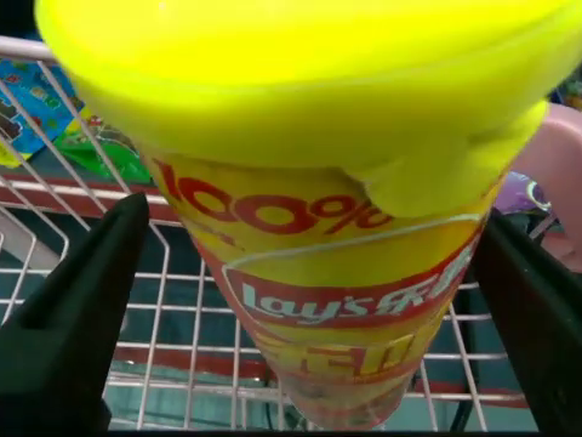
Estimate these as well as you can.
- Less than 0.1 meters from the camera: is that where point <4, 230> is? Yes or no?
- no
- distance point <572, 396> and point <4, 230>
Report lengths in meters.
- about 0.346 meters
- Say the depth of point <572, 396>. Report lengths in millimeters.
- about 78 millimeters
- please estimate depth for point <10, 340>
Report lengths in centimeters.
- about 7.1 centimeters
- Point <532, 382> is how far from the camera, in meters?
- about 0.091 meters
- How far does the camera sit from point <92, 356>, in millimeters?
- about 83 millimeters
